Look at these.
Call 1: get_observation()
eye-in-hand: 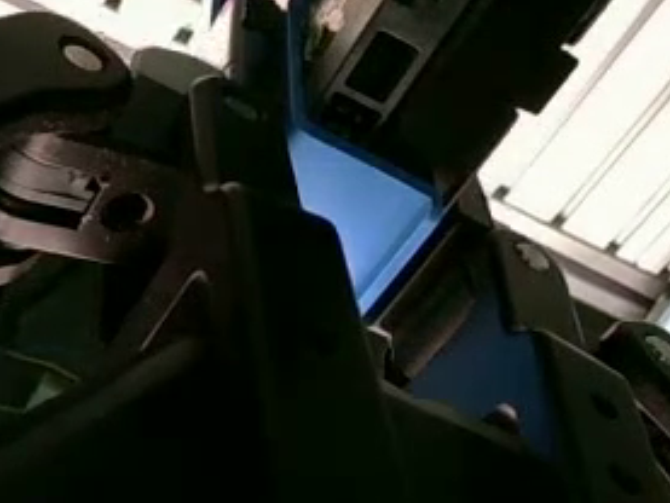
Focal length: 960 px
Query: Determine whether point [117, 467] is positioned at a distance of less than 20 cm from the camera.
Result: yes
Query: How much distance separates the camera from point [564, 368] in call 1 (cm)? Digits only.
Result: 10.5
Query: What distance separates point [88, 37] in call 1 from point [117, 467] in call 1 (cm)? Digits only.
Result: 5.6
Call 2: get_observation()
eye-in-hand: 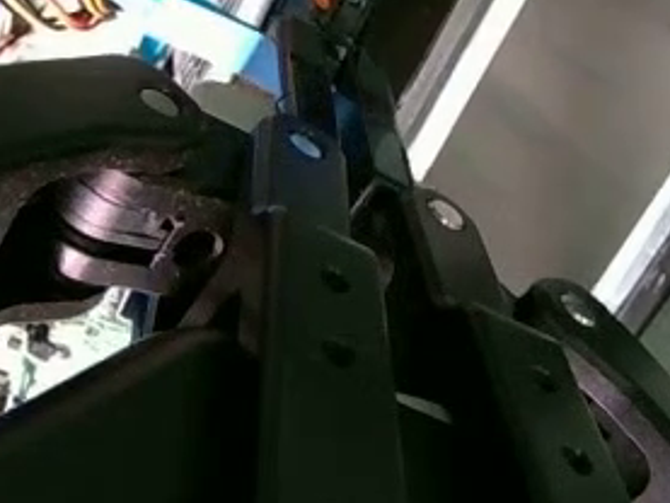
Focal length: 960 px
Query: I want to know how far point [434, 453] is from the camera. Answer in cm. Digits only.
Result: 9.4
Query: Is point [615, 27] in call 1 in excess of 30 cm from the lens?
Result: yes
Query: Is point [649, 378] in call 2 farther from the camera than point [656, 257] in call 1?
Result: no
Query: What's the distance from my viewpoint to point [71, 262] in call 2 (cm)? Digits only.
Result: 11.5
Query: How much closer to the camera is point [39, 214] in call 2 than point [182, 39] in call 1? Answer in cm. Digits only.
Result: 37.7
